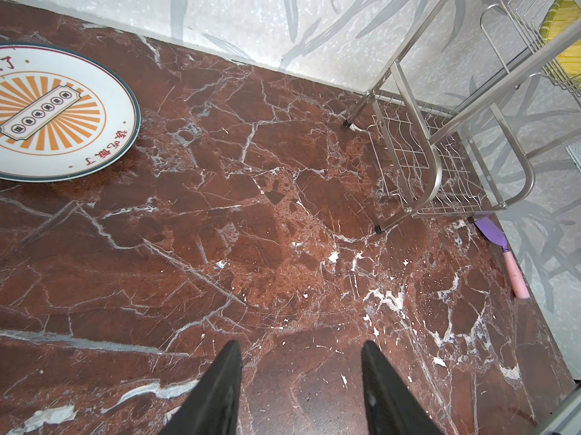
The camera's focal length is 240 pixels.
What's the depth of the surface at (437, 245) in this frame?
~49.8 cm.

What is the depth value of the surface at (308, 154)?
~45.1 cm.

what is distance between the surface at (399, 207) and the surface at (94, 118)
~51.5 cm.

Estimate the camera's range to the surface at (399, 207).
~49.7 cm.

